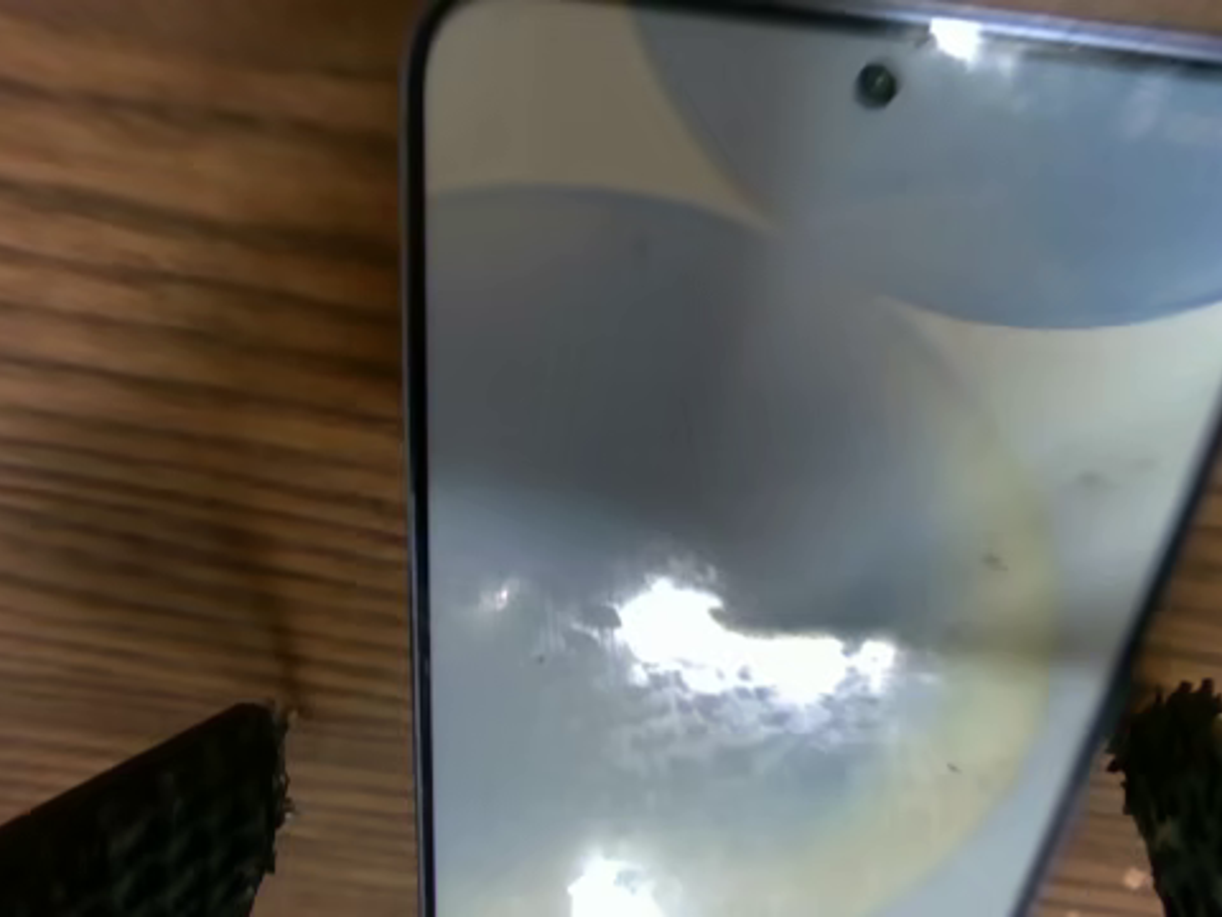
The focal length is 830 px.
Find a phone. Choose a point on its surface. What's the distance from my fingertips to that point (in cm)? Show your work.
Where the fingertips would meet: at (676, 753), depth ≈ 9.5 cm
Phone: at (849, 258), depth ≈ 7.6 cm
Ahead = object depth − fingertip depth = 7.6 − 9.5 = -1.9 cm
Right of the fingertips ≈ 1.6 cm
Down from the fingertips ≈ -5.2 cm
Distance = √(ahead² + right² + down²) = √((-1.9)² + 1.6² + (-5.2)²) = 5.8 cm
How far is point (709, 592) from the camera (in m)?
0.09
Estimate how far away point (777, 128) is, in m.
0.07
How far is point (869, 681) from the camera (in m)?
0.10
